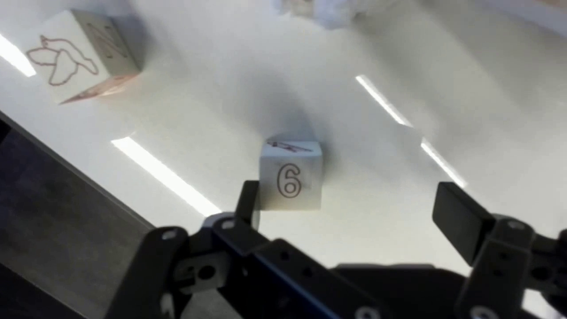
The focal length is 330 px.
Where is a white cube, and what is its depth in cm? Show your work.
Position in the image: (290, 158)
Opposite edges: (291, 141), (291, 210)
Size in the image = 210 - 141 = 69 px
Actual size ≈ 3.5 cm
Depth = focal length · actual size / size in the image = 330 · 3.5 / 69 = 16.7 cm
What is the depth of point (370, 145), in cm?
18.0
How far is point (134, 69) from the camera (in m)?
0.16
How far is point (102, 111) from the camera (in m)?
0.17
